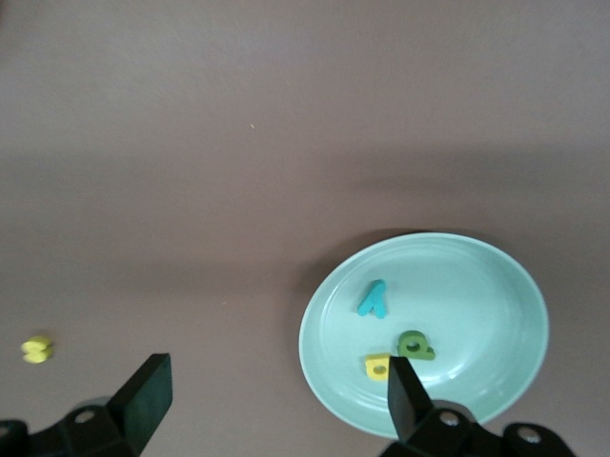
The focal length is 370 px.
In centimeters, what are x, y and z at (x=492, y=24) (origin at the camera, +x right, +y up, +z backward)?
(12.4, 13.8, -24.4)

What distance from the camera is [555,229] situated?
0.29 metres

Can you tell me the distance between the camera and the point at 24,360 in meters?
0.36

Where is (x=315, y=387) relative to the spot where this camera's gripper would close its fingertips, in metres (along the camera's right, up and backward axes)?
(0.018, -0.076, -0.154)

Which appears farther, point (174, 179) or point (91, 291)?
point (91, 291)

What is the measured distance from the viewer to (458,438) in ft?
0.32

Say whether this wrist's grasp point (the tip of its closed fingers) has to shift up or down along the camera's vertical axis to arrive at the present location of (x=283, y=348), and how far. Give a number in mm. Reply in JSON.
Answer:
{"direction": "down", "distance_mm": 50}

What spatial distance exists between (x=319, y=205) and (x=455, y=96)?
0.411 ft

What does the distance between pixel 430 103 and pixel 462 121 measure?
0.03 m

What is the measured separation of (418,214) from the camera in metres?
0.29

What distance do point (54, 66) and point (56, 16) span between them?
3.3 centimetres

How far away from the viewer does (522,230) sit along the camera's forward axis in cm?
29.0

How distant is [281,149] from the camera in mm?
279

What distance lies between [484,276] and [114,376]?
35.5cm

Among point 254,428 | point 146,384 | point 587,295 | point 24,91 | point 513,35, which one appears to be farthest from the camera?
point 254,428

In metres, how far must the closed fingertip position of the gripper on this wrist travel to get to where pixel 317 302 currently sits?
0.13

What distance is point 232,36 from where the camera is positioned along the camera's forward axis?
0.26m

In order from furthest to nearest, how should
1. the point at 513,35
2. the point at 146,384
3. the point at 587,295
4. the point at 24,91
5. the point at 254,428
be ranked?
the point at 254,428
the point at 587,295
the point at 24,91
the point at 513,35
the point at 146,384

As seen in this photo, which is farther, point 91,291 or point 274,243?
point 91,291

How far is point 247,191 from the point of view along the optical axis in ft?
0.95

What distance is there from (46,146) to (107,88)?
7.1 cm

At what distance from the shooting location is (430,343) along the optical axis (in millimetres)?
323

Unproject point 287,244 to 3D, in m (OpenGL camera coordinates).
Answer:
(-0.016, -0.012, -0.304)

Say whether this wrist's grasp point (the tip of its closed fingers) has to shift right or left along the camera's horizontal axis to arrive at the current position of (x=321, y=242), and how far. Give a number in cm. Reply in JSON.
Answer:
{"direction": "right", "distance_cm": 2.2}

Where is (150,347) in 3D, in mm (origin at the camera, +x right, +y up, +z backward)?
(-148, -111, -346)

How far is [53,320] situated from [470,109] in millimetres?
400

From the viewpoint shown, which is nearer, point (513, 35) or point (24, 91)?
point (513, 35)
